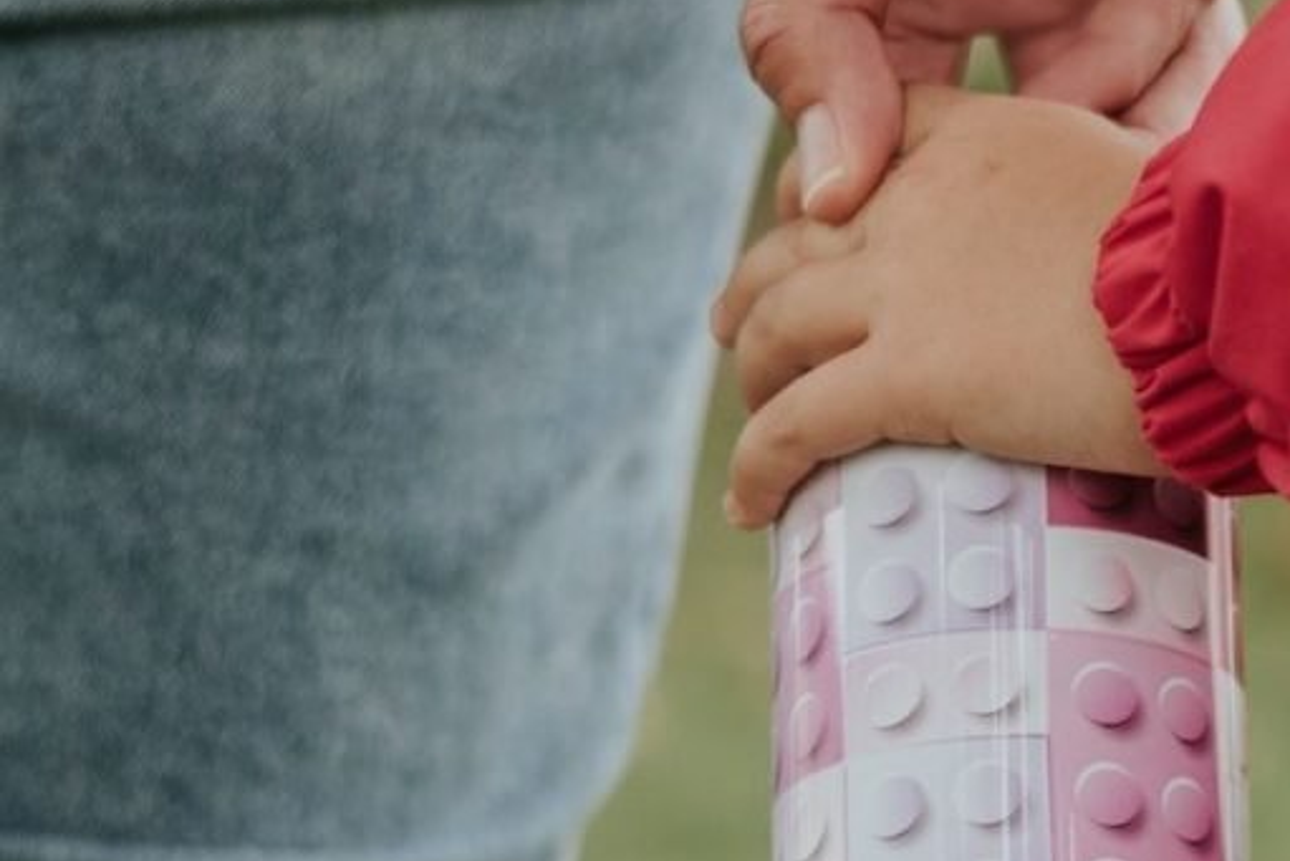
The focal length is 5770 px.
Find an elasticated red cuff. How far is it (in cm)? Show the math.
Location: (1172, 349)
Endpoints: (1142, 175), (1220, 493)
Size in the image = √((1220 - 1142)² + (493 - 175)²) = 327 px
Actual size ≈ 5.3 cm
Distance from the camera = focal length · actual size / size in the image = 5770 · 5.3 / 327 = 93.5 cm
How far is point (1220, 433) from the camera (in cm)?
92.7
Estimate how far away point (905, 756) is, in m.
0.95
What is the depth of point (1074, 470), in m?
0.97
